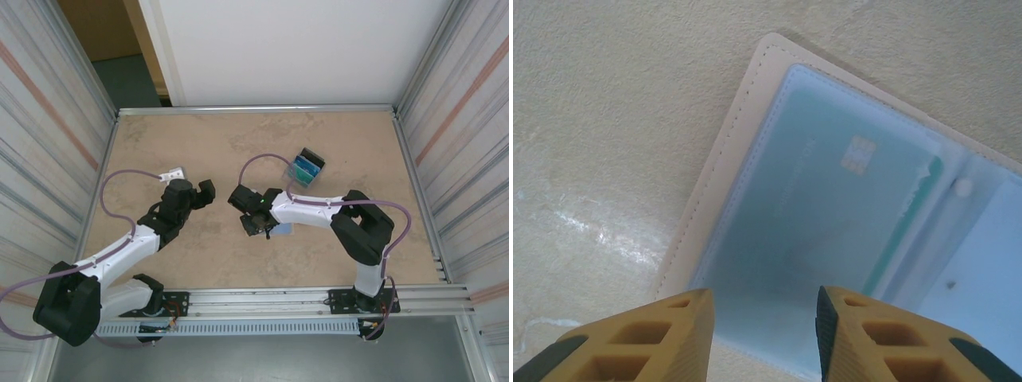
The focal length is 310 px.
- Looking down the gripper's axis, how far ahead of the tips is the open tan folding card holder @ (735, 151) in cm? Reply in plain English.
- The approach depth from the fingertips to the open tan folding card holder @ (735, 151) is about 3.3 cm.
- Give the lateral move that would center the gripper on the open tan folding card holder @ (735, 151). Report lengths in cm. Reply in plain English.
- The lateral offset of the open tan folding card holder @ (735, 151) from the gripper fingertips is 1.1 cm to the left.
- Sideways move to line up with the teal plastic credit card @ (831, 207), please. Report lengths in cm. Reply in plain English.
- For the fingers to line up with the teal plastic credit card @ (831, 207), the hand should shift 2.0 cm to the right.
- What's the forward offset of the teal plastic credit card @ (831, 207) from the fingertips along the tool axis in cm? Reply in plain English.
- In the pointing direction, the distance still to close between the jaws and the teal plastic credit card @ (831, 207) is 2.0 cm.
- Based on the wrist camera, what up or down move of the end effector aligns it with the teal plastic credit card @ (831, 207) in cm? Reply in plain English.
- In the gripper's own frame, the teal plastic credit card @ (831, 207)'s up/down displacement from the approach line is 2.1 cm up.
